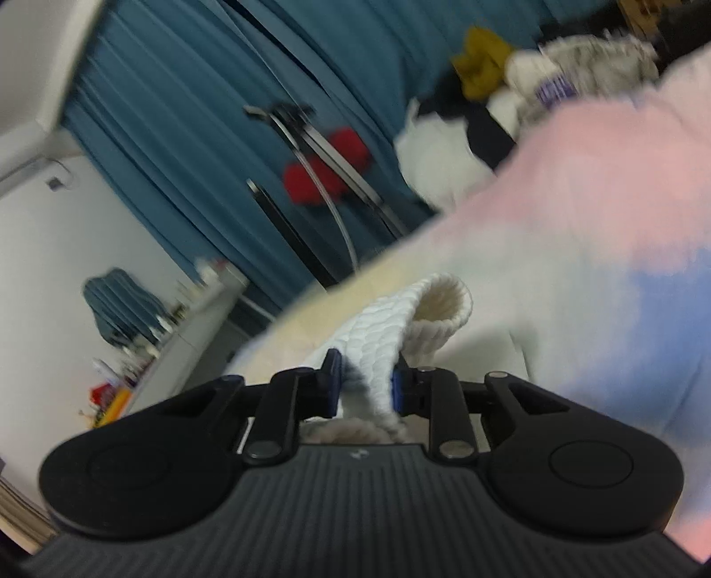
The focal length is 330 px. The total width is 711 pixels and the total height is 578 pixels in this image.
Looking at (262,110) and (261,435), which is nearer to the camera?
(261,435)

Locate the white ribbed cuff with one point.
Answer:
(427, 311)

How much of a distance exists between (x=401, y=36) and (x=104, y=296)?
1.990 m

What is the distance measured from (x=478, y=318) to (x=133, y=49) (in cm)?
210.0

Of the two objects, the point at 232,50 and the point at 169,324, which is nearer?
the point at 232,50

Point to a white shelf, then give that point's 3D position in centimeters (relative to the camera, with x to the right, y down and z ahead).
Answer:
(187, 329), at (-81.5, 23.1, 138.5)

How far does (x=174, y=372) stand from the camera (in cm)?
122.7

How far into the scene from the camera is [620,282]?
0.190 m

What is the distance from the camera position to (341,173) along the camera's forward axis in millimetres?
1211

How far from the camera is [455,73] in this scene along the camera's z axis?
92.9cm

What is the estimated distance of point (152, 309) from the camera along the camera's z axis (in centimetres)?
170.2

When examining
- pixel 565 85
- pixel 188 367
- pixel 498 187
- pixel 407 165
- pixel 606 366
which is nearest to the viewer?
pixel 606 366

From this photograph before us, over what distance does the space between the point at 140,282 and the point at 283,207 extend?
3.471 ft

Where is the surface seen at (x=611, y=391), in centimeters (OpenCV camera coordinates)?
(15.5, 6.9, 15.4)

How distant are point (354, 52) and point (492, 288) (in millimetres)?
1259

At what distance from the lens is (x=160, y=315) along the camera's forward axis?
1.723 m

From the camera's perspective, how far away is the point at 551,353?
0.203 metres

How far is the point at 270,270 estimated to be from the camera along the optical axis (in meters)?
1.886

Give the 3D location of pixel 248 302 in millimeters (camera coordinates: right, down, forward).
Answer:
(-683, 132, 1918)
